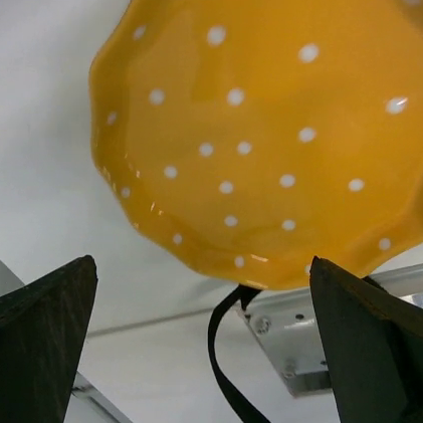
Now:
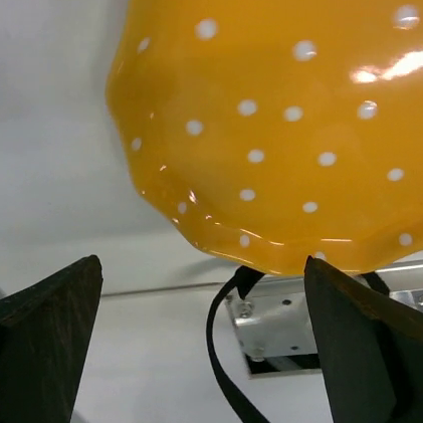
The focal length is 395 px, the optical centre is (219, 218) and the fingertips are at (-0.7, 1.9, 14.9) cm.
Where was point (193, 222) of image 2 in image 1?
[189, 250]
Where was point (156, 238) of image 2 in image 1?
[160, 268]
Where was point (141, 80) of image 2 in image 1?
[118, 143]
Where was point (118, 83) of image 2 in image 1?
[99, 149]
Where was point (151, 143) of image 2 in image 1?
[138, 189]
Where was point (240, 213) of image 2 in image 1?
[228, 238]
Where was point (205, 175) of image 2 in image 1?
[189, 209]
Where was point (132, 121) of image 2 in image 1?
[118, 175]
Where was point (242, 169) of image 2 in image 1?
[219, 199]
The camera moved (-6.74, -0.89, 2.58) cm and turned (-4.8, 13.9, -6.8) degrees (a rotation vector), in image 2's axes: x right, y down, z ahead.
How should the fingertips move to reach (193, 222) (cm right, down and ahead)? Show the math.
Same point in image 1: (189, 250)
Lens distortion: small
Corrected for the turn = (189, 250) rotated by (4.8, -13.9, 6.8) degrees = (87, 208)
Shift in x = 87 - 193 = -106 px
Pixels from centre = 87 - 219 = -132 px
Depth = (focal length · move right - pixels from centre · move ahead) / shift = (395 · (-6.74) - (-132) · 2.58) / (-106) = (-2662.3 - (-340.56)) / (-106) = -2321.74 / (-106) = 21.9 cm
Right of the camera = (x - centre x) · depth / focal length = (193 - 219) · 21.9 / 395 = -1.4 cm
Down from the camera = (y - centre y) · depth / focal length = (222 - 218) · 21.9 / 395 = 0.2 cm
Offset = (right, down, depth) - fingertips = (-1.4, 0.2, 21.9) - (-0.7, 1.9, 14.9) = (-0.7, -1.7, 7.0) cm
Between the fingers? no
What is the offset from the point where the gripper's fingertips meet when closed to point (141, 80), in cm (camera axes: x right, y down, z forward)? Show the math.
Same point in image 1: (118, 143)
Lens distortion: small
Corrected for the turn = (118, 143) rotated by (4.8, -13.9, 6.8) degrees = (17, 80)
Shift in x = 17 - 141 = -124 px
Pixels from centre = 17 - 219 = -202 px
Depth = (focal length · move right - pixels from centre · move ahead) / shift = (395 · (-6.74) - (-202) · 2.58) / (-124) = (-2662.3 - (-521.16)) / (-124) = -2141.14 / (-124) = 17.3 cm
Right of the camera = (x - centre x) · depth / focal length = (141 - 219) · 17.3 / 395 = -3.4 cm
Down from the camera = (y - centre y) · depth / focal length = (80 - 218) · 17.3 / 395 = -6.0 cm
Offset = (right, down, depth) - fingertips = (-3.4, -6.0, 17.3) - (-0.7, 1.9, 14.9) = (-2.7, -7.9, 2.4) cm
Between the fingers? no
